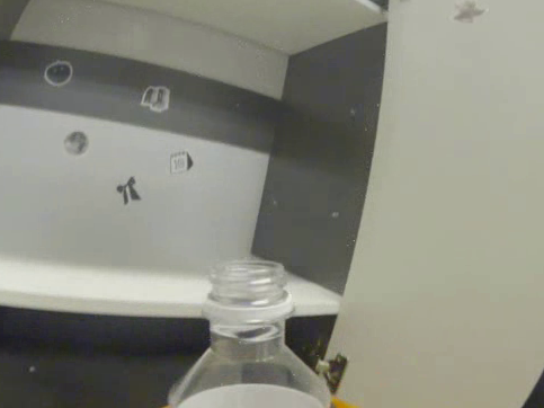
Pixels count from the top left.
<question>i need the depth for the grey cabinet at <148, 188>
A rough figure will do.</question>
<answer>It's 57 cm away.</answer>
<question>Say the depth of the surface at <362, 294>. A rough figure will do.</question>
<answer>It's 40 cm away.</answer>
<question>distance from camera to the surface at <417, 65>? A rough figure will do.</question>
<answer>Its depth is about 39 cm.</answer>
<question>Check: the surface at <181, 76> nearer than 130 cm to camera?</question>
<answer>Yes</answer>
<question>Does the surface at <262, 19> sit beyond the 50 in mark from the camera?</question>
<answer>No</answer>
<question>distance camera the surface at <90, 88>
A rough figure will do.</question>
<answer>Maybe 50 cm.</answer>
